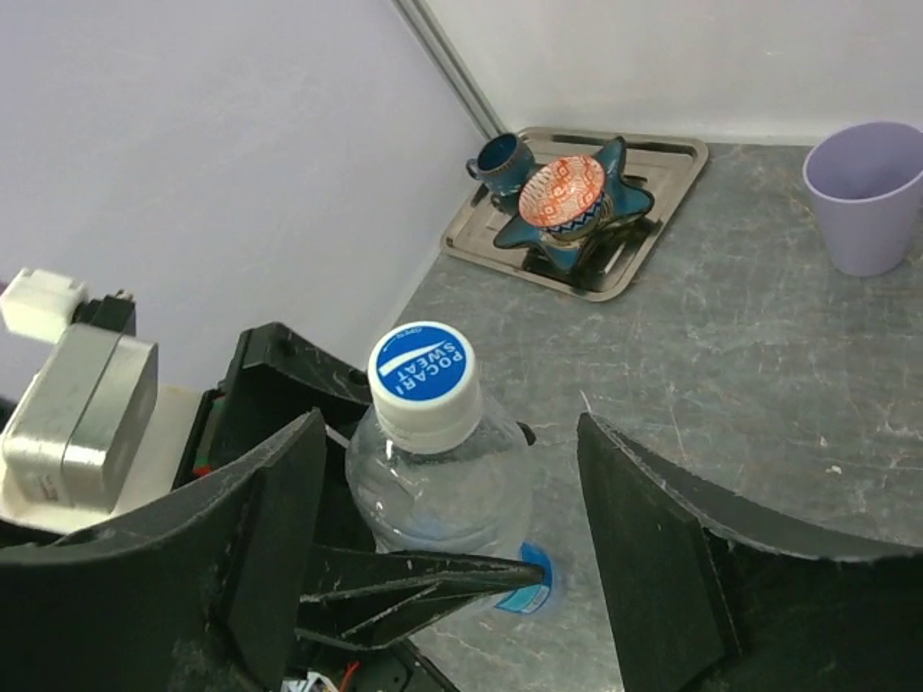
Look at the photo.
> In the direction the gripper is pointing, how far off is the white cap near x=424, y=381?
1.0 centimeters
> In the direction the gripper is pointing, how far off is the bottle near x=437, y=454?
0.6 centimeters
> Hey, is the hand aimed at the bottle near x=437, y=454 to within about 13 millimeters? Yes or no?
No
